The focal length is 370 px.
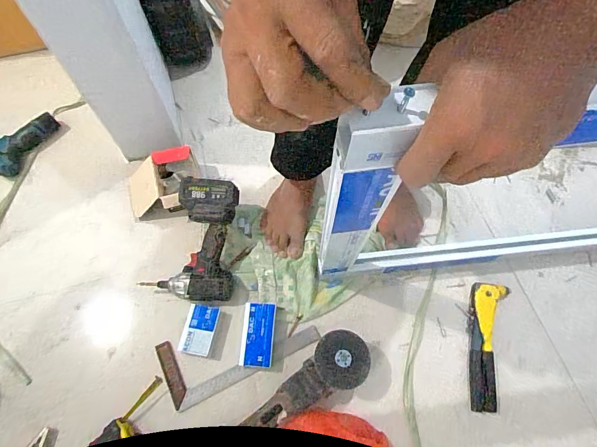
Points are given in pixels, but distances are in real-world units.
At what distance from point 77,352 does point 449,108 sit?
0.816m

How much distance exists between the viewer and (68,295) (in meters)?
0.802

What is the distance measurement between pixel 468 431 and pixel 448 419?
3.7 cm

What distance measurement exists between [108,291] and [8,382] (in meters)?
0.233

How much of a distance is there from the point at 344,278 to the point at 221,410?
355 mm

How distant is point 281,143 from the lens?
76.9cm

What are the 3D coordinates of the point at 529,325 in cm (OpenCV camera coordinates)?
(48.0, 21.2, 77.1)

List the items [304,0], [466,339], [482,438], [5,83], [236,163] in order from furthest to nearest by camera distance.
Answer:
1. [5,83]
2. [236,163]
3. [466,339]
4. [482,438]
5. [304,0]

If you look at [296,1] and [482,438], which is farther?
[482,438]

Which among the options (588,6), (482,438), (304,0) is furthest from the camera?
(482,438)

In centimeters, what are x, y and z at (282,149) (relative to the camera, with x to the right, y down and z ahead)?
(-3.4, -15.4, 77.1)

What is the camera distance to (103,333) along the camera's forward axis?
0.764 meters

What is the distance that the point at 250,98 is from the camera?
0.726 ft

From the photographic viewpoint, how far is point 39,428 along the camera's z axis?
2.201 feet

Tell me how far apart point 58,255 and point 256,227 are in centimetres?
45.5

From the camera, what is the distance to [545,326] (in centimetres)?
78.0

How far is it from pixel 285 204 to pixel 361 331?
1.037 ft

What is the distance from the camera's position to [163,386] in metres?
0.704

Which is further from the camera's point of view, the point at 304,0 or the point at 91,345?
the point at 91,345

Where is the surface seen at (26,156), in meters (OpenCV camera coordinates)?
(-0.674, -0.167, 0.919)

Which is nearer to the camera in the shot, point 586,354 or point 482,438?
point 482,438

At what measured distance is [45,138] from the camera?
0.952 m

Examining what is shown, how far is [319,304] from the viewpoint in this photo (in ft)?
2.567
